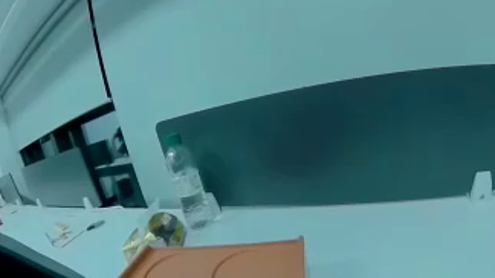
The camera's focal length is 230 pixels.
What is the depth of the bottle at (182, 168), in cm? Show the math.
Real size ≈ 21.7 cm
Endpoints: (171, 135), (202, 225)
Size in the image = sqrt((202 - 171)^2 + (225 - 135)^2) = 95 px
Distance from the camera = focal length * real size / size in the image = 230 * 21.7 / 95 = 52.5 cm
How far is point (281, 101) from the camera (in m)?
0.428
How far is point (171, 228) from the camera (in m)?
0.502
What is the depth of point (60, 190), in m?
0.908
